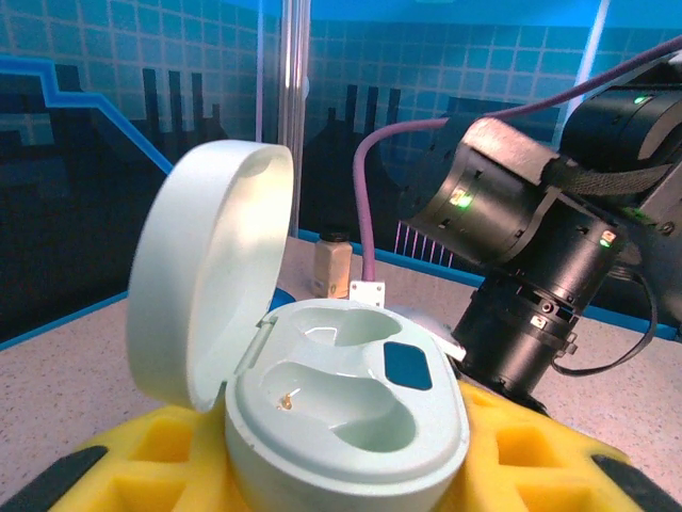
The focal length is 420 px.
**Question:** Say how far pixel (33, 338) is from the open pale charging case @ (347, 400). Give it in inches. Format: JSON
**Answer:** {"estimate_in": 20.9}

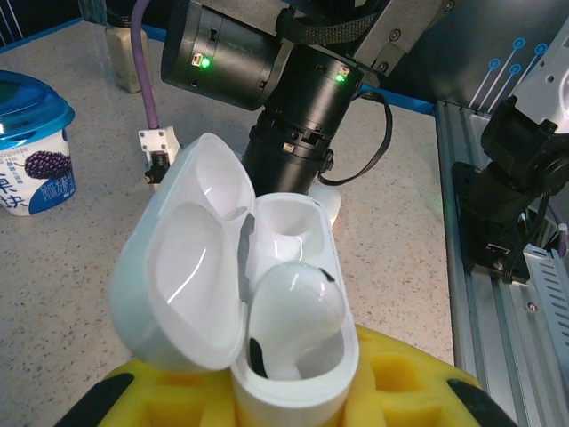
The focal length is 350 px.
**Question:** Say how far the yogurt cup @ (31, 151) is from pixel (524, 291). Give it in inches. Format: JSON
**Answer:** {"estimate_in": 19.6}

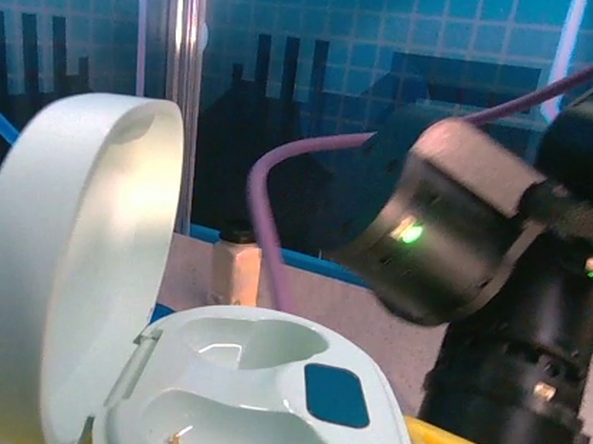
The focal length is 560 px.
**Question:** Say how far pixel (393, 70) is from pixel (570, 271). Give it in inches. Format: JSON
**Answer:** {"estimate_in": 22.0}

